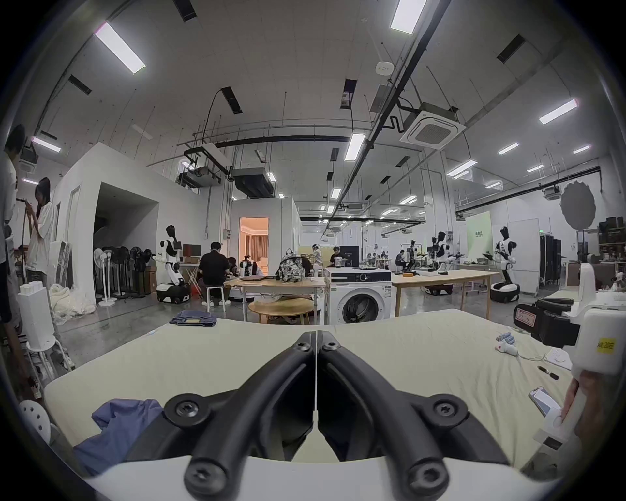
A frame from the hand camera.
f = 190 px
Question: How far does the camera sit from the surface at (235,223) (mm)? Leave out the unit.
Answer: 6450

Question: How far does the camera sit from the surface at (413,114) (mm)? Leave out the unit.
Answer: 2422

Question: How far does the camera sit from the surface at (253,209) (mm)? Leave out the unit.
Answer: 6504

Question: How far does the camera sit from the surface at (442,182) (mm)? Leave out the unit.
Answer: 5754

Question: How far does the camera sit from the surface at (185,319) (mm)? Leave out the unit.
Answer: 881

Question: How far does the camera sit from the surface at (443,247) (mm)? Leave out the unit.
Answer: 3813

